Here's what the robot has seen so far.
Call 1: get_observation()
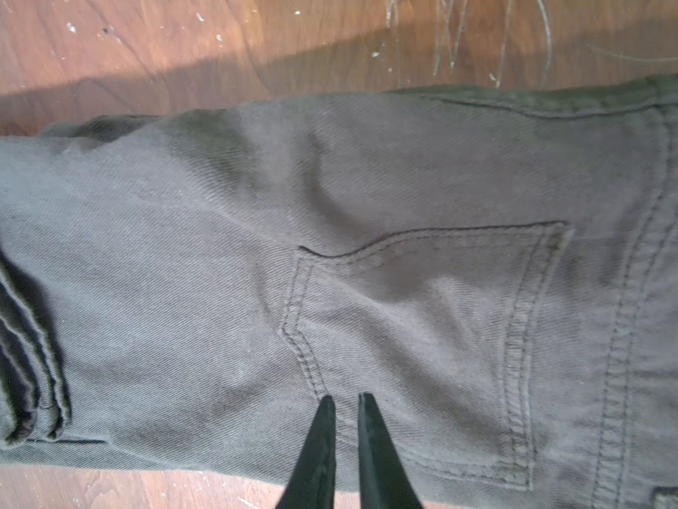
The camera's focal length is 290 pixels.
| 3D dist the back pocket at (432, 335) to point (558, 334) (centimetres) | 5.0 |
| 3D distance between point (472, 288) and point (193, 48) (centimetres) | 17.5 |
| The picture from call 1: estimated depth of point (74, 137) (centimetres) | 16.8 |
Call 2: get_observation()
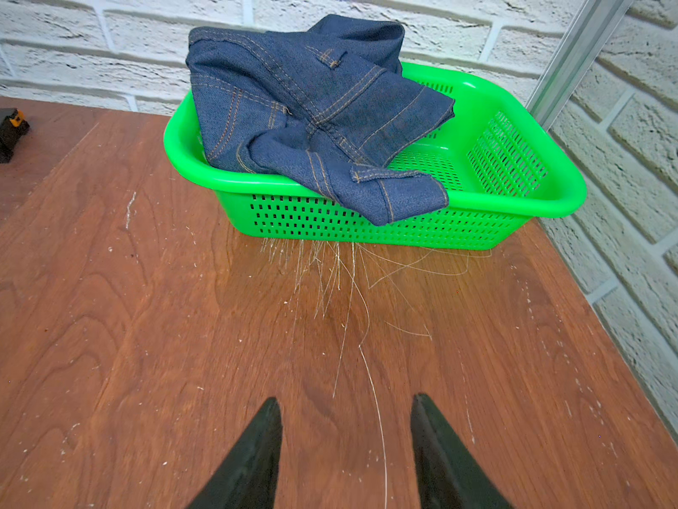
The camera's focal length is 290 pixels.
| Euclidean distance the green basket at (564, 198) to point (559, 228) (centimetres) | 20.2 |
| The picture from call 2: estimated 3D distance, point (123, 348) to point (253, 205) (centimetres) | 13.8 |
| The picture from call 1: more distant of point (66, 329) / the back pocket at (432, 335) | point (66, 329) |
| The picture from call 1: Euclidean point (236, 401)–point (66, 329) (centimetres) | 11.1 |
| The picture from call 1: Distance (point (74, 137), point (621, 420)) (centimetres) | 29.8 |
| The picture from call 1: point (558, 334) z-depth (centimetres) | 11.2 |
